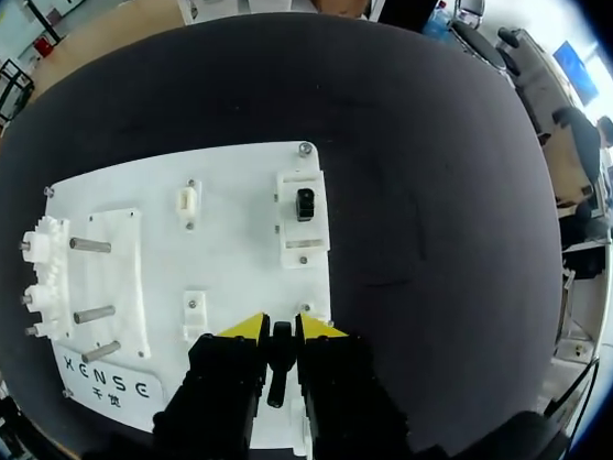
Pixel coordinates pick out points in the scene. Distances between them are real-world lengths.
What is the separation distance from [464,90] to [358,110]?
0.193 metres

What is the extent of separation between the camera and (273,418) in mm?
137

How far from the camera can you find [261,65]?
0.187 meters

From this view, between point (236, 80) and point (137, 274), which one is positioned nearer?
point (137, 274)

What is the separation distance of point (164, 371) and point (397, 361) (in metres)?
0.189

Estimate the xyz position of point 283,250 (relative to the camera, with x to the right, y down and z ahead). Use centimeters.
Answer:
(-1.4, 1.2, 13.8)

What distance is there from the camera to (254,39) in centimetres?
19.3

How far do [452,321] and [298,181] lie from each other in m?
0.184

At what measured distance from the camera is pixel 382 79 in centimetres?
20.0

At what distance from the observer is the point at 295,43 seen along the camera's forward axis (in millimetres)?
197

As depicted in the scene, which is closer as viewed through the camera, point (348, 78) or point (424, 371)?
point (424, 371)

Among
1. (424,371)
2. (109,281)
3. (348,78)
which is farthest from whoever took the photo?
(348,78)

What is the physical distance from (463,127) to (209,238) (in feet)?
0.940

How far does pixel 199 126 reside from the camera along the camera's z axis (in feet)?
0.559

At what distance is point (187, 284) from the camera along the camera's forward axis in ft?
0.475

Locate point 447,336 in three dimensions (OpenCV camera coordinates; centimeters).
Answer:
(13.2, 9.7, 17.0)

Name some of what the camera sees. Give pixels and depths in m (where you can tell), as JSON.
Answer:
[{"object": "small black connector", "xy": [280, 360]}, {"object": "board", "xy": [229, 228], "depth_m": 0.154}, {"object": "black socket", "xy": [305, 205], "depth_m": 0.111}]

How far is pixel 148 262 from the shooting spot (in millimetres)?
143
